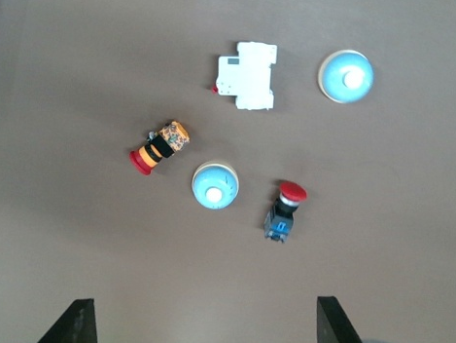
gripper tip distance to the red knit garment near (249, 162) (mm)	Not in this picture.
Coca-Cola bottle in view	N.
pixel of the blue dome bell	(216, 185)
